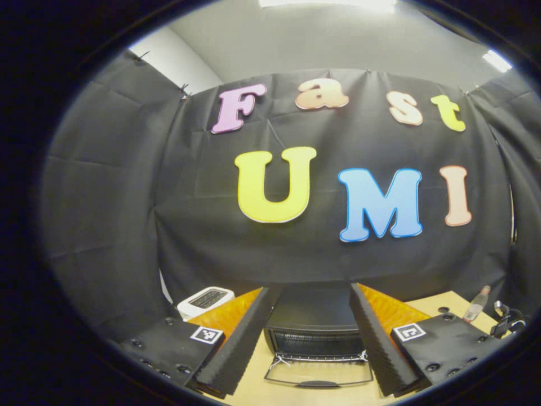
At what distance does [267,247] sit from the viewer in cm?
71.3

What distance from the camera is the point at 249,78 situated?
0.885 metres

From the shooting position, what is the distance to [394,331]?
5.0 cm

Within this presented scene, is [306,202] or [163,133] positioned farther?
[163,133]

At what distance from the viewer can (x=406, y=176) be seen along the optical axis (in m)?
0.574

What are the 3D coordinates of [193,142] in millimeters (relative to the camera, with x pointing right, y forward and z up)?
(-455, 908, 382)

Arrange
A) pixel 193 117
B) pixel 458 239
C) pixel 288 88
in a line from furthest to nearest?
pixel 193 117
pixel 288 88
pixel 458 239

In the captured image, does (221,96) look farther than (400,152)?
Yes

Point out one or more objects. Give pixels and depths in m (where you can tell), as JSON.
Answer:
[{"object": "bottle", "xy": [477, 310]}, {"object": "white toaster", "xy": [205, 298], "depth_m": 0.522}, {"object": "black electric oven", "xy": [311, 312], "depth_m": 0.392}]

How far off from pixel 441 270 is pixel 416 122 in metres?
0.830

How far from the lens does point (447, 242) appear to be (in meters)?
0.485

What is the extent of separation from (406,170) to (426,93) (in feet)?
2.127

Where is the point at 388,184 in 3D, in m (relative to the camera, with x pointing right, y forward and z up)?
(0.464, 0.602, 0.087)

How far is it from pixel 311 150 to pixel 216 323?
0.730 m

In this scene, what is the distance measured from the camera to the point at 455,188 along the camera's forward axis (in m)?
0.487

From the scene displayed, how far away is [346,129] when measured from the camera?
672mm

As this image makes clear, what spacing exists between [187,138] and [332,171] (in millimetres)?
834

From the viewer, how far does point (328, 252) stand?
647 millimetres
